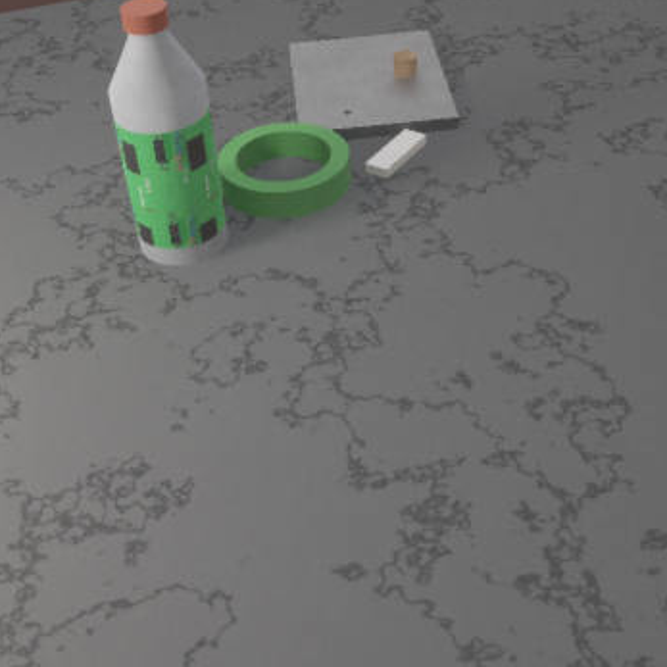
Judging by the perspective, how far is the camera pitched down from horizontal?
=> 41°
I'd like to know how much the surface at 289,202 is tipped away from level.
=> 90°
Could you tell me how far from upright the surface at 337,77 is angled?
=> 90°
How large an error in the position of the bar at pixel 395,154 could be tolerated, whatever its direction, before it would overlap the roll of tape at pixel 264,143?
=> 0.013 m
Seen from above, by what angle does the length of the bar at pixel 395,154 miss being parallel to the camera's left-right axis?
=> 56°
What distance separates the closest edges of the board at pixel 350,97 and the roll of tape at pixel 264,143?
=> 0.005 m
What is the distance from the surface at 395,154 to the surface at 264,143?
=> 0.107 m
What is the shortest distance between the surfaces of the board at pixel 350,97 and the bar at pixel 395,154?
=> 0.006 m
